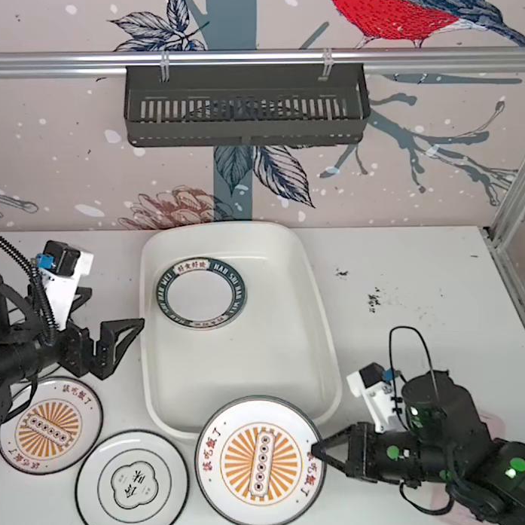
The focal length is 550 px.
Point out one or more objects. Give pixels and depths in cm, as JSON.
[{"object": "black hanging wire basket", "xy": [327, 102], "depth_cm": 96.1}, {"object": "front white black-line plate", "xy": [132, 486], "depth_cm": 87.1}]
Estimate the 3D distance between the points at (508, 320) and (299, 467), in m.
0.615
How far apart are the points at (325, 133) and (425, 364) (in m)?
0.464
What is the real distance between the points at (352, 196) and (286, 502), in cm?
71.3
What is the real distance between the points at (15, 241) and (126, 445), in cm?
56.8
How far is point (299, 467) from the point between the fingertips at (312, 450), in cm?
3.0
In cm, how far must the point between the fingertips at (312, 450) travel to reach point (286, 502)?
7.8
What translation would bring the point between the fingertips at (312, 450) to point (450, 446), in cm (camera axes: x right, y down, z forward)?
11.2, -5.7, -17.2
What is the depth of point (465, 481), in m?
0.571
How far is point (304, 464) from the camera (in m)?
0.745
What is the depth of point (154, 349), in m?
1.035
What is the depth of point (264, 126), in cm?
106.0
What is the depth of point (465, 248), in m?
1.214
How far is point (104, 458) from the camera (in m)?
0.897
